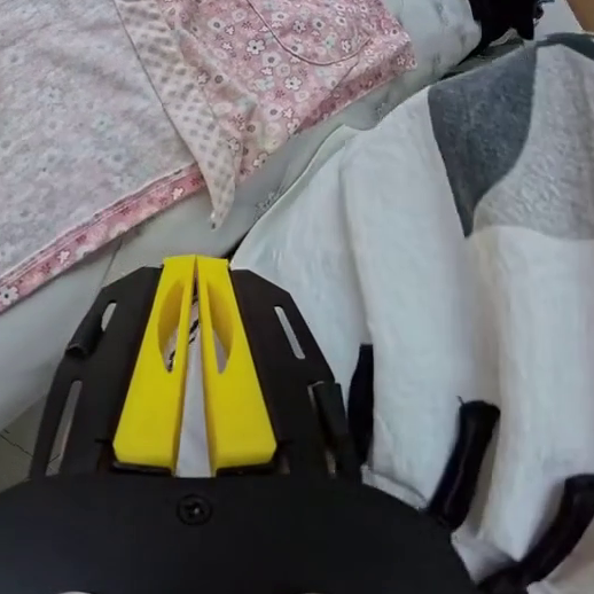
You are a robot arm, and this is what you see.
pixel (236, 282) / pixel (172, 1) distance (cm):
18.1
pixel (228, 401) / pixel (65, 287) distance (cm):
13.3
depth reading for pixel (84, 159) (cm):
13.4
